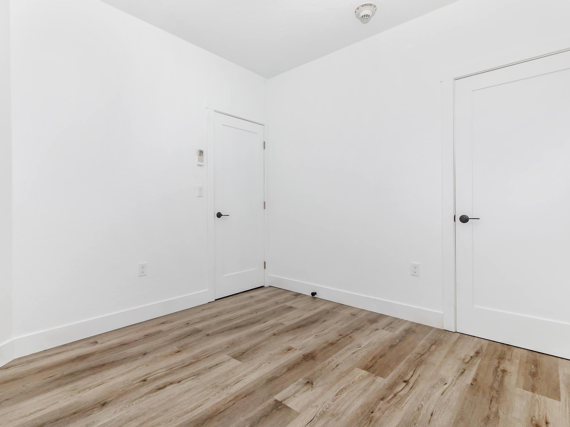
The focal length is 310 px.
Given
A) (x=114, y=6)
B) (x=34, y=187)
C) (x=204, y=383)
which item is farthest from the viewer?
(x=114, y=6)

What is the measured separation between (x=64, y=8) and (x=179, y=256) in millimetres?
2233

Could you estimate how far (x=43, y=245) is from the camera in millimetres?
2168

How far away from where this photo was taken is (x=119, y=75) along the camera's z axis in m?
2.58

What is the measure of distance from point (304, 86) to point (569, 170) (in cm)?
256

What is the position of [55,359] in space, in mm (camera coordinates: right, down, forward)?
(-1576, 1002, 2023)

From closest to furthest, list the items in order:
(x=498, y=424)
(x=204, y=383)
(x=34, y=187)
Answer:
(x=498, y=424)
(x=204, y=383)
(x=34, y=187)

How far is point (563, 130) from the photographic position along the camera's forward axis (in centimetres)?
219

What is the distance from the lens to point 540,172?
227 centimetres

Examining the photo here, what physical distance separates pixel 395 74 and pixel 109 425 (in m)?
3.35

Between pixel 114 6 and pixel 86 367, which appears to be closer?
pixel 86 367

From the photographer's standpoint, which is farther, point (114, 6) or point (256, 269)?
point (256, 269)

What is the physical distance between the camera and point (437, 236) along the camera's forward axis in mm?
2690

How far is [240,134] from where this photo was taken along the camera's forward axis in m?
3.69

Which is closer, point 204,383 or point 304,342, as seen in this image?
point 204,383

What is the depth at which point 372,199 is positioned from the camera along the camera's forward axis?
10.1ft

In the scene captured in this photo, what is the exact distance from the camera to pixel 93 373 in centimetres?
186

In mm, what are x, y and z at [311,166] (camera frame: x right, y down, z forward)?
(298, -548, 3597)

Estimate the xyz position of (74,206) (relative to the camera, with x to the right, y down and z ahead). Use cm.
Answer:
(-165, -6, 232)

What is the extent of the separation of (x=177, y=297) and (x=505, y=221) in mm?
2911

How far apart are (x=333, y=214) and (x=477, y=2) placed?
2137 mm

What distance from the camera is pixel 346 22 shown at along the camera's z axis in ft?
9.23

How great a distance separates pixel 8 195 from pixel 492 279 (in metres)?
3.59
